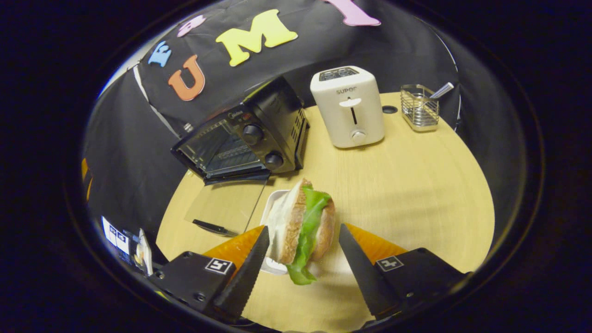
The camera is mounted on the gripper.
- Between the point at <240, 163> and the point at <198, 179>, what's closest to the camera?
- Out of the point at <240, 163> and the point at <198, 179>, closest to the camera is the point at <240, 163>.
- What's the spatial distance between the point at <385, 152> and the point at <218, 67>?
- distance from the point at <385, 152> to the point at <218, 67> is roughly 811 mm
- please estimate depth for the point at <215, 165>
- Measured from the camera, the point at <215, 165> is 438 mm away.
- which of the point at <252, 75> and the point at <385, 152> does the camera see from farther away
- Given the point at <252, 75> and the point at <385, 152>, the farther one from the lens is the point at <252, 75>.
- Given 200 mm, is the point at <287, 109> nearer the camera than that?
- No.
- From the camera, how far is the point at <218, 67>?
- Seen from the camera, the point at <218, 67> lies at a depth of 486 mm.
